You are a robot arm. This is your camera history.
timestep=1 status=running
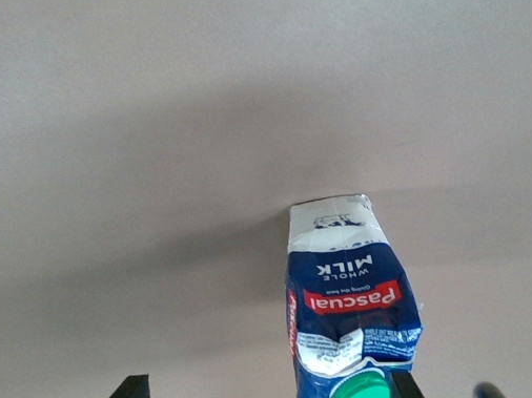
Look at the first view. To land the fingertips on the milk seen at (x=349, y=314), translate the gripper 4 centimetres to the right, 1 centimetre up and 5 centimetres forward.
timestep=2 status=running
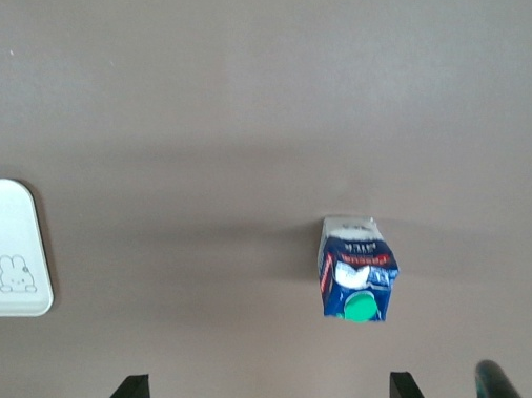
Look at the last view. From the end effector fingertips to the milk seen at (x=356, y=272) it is 25 centimetres.
